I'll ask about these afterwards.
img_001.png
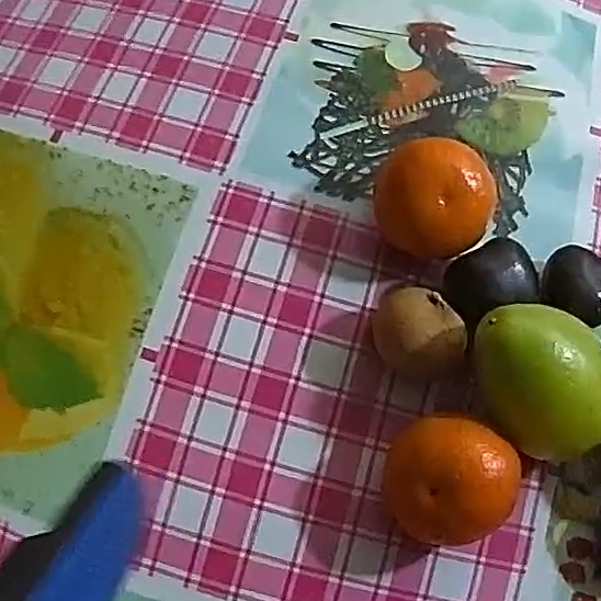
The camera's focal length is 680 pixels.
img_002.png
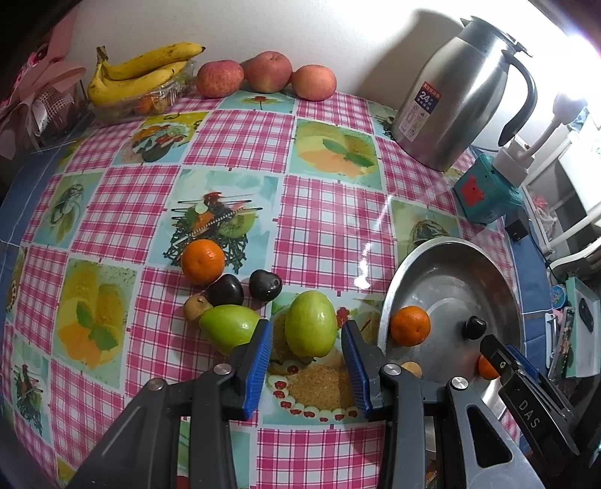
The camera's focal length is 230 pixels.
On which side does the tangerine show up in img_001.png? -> Right.
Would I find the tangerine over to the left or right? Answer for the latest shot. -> Right.
